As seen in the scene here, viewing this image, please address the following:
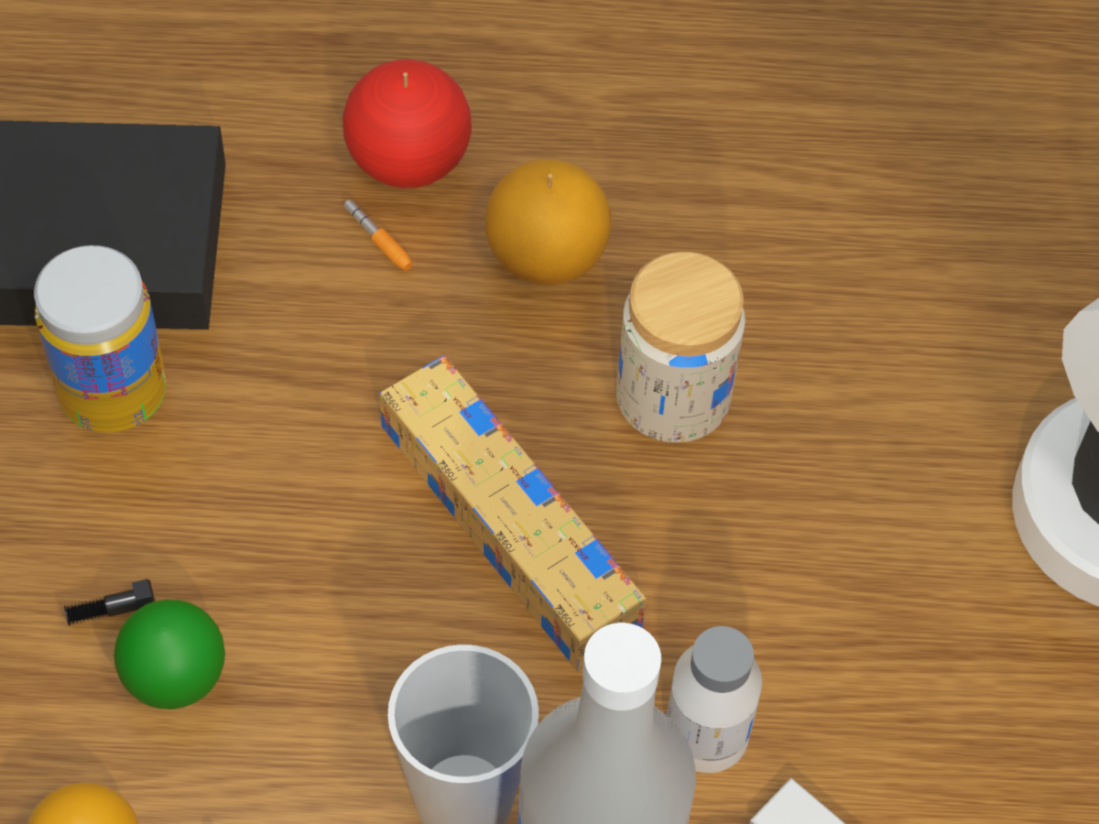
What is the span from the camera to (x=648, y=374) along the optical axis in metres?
1.274

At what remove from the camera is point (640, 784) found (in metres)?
0.984

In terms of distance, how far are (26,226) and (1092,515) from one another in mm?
616

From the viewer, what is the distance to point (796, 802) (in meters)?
1.200

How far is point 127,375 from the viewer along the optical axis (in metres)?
1.277

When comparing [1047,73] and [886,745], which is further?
[1047,73]

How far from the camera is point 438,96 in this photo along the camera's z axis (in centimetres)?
137.1

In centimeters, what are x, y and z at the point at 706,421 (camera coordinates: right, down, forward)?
(8.7, 0.5, 131.3)

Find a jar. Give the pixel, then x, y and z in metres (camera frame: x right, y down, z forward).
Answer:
(100,339), at (-0.236, -0.038, 1.243)

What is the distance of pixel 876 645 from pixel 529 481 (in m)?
0.206

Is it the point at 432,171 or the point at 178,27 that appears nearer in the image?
the point at 432,171

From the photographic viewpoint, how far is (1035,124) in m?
1.457

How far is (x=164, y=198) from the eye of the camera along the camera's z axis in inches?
53.60

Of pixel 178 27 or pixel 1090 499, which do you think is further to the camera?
pixel 178 27

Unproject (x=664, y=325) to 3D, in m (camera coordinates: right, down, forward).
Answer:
(0.061, -0.046, 1.247)

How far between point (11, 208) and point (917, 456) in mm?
535

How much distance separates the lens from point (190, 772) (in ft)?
3.996

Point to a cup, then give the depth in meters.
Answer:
(462,733), 1.205 meters

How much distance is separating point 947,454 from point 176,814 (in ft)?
1.539
